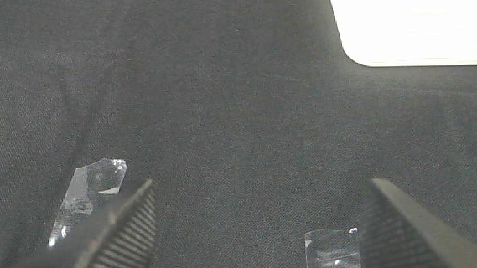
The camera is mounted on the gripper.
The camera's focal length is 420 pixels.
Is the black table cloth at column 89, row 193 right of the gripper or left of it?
left

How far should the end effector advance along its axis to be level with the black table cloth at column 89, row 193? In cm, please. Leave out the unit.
21.9

